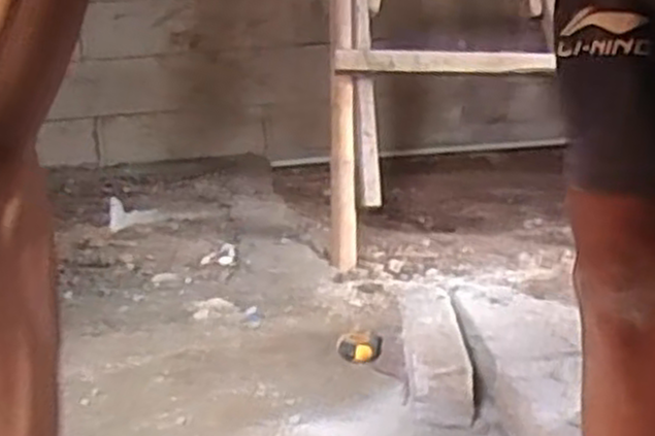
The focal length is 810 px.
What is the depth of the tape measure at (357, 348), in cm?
131.0
